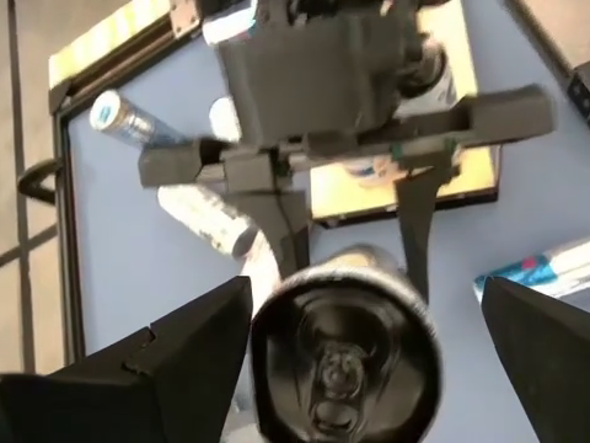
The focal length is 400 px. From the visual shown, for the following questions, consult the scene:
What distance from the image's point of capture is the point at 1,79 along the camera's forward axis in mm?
2622

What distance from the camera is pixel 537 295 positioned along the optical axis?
8.5 cm

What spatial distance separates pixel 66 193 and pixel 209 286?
35.0cm

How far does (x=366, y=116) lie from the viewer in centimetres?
12.6

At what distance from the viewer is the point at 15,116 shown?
7.990 ft

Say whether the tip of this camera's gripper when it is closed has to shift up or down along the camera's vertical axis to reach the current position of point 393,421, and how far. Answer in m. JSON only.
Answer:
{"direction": "down", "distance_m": 0.037}

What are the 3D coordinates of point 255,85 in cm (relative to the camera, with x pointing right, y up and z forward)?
(-1.2, 4.3, 12.8)

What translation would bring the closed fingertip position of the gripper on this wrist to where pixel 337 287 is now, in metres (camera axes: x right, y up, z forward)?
(-0.008, 0.002, 0.002)

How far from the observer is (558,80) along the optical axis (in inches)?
16.33

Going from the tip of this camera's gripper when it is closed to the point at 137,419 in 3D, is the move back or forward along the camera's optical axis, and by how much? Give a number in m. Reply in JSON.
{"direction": "back", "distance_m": 0.050}

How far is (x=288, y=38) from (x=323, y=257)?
1.242 ft

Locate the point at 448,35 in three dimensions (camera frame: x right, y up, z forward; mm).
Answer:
(177, 216, 446)

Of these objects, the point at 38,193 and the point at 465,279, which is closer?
the point at 465,279

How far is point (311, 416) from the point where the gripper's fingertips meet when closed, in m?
0.04

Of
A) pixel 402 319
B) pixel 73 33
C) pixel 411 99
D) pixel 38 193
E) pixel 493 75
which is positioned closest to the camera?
pixel 402 319

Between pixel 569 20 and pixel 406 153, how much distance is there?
137.1cm

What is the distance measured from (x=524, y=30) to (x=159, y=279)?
0.58 meters

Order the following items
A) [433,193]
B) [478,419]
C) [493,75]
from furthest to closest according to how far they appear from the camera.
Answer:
[493,75], [478,419], [433,193]

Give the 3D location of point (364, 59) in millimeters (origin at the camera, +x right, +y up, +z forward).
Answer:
(21, 50, 121)

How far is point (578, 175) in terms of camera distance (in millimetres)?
386

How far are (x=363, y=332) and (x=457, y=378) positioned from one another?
1.105 ft

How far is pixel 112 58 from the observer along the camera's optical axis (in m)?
0.77

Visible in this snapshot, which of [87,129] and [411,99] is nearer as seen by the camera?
[411,99]

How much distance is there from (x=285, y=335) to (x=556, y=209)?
38.8cm

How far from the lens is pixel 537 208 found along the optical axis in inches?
15.54

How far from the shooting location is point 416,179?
0.572ft

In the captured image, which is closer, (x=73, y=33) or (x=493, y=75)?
(x=493, y=75)
